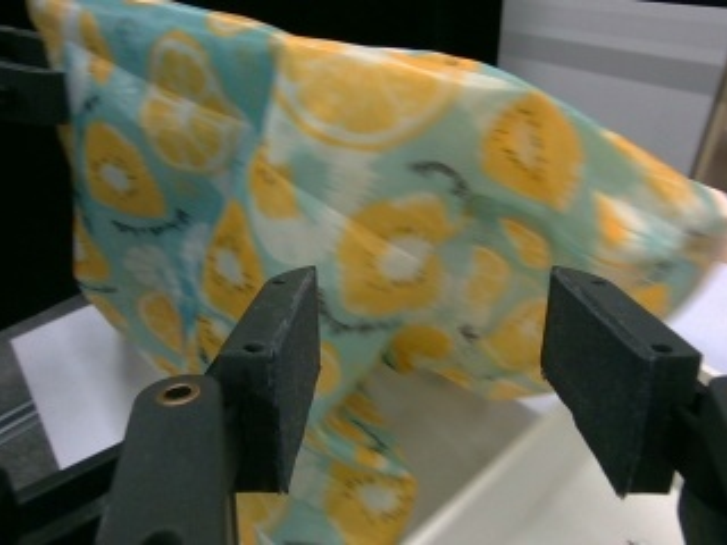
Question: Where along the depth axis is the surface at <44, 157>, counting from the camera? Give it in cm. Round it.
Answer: Its depth is about 117 cm.

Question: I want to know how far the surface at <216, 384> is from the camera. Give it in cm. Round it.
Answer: I'd say 7 cm.

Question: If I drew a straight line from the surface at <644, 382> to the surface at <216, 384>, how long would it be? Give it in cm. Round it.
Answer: Around 6 cm, point to point.

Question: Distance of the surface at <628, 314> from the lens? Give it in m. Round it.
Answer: 0.08 m from the camera.

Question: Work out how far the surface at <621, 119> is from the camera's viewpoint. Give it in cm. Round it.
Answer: About 142 cm from the camera.

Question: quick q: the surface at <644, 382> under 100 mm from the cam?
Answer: yes

